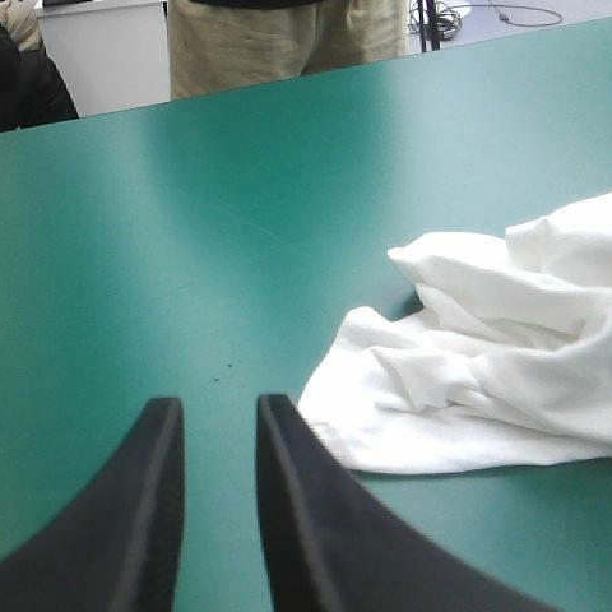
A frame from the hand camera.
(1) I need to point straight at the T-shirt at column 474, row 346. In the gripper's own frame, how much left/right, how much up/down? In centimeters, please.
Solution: Go 14.5 centimeters right and 9.0 centimeters down.
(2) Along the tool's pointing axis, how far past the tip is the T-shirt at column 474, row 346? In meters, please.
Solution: The T-shirt at column 474, row 346: 0.212 meters.
